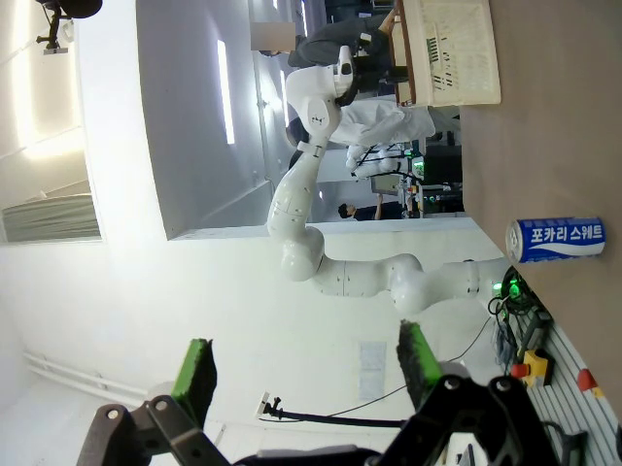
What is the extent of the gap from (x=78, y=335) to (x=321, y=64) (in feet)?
10.52

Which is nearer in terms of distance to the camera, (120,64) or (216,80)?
(120,64)

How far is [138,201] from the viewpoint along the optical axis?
2.18m

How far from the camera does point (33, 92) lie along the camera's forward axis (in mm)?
2487

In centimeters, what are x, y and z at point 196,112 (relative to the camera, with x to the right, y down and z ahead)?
(-95.3, -106.2, 267.2)

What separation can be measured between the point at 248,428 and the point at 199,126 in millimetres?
2675

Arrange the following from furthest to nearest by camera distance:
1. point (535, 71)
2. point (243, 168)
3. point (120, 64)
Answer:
point (243, 168), point (120, 64), point (535, 71)

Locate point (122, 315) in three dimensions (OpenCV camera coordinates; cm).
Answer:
(-156.7, 62.8, 257.3)

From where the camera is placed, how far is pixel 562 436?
523mm

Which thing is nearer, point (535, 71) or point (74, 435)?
point (535, 71)

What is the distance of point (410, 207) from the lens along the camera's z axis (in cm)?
320.3

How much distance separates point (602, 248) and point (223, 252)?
2081 mm

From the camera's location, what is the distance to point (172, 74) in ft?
7.46

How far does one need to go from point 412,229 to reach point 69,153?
3.14 m

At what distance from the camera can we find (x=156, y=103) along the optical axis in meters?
2.11

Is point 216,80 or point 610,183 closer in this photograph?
point 610,183

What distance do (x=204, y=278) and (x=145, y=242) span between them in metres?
0.51

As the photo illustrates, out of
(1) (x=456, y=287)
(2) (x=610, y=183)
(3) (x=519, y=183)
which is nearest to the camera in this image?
(2) (x=610, y=183)

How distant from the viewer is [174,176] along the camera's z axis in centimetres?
234.9

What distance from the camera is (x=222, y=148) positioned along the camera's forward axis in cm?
315.4

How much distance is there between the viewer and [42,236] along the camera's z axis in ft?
8.48

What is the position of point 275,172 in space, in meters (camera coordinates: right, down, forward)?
(-0.475, -0.893, 4.560)

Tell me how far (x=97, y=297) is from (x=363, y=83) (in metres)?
2.79
